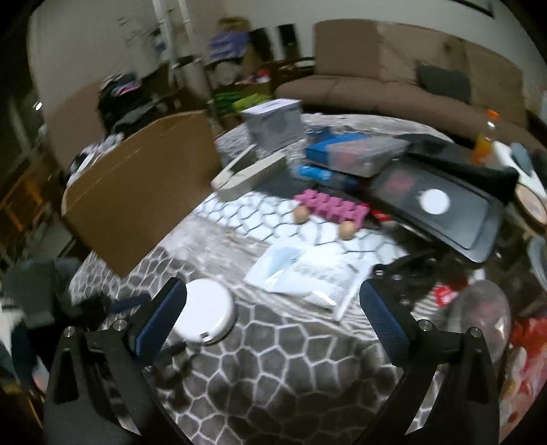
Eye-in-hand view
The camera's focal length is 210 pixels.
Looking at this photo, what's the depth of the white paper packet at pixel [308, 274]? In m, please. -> 0.222 meters
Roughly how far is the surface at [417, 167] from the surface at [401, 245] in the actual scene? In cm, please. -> 11.0 centimeters
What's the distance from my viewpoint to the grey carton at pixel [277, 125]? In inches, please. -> 17.7 inches
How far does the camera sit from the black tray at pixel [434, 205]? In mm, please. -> 199 millimeters
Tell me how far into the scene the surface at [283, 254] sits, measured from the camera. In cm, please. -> 26.3 centimeters
